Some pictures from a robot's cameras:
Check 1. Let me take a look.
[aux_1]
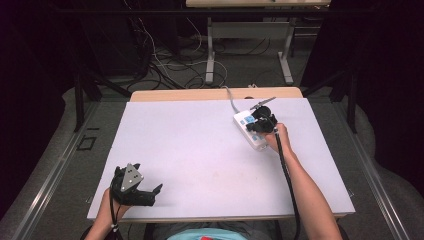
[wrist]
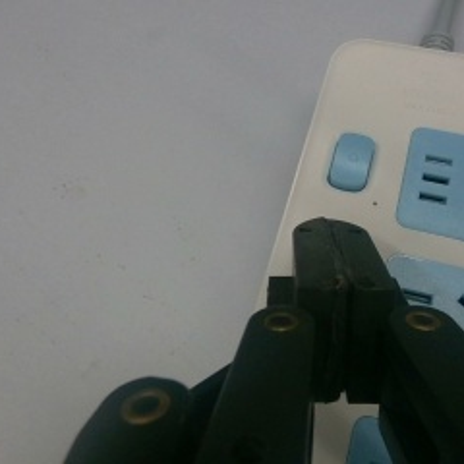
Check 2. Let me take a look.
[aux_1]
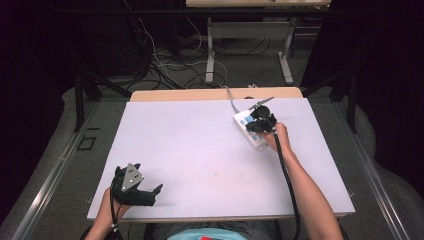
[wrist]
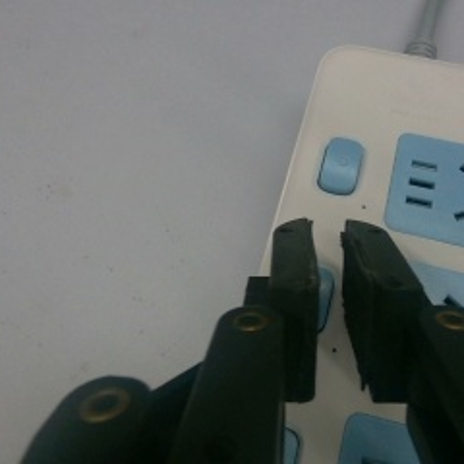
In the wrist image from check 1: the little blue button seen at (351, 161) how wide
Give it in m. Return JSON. {"result_m": 0.011}
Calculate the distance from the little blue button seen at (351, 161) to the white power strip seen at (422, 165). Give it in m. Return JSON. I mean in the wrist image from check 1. {"result_m": 0.021}
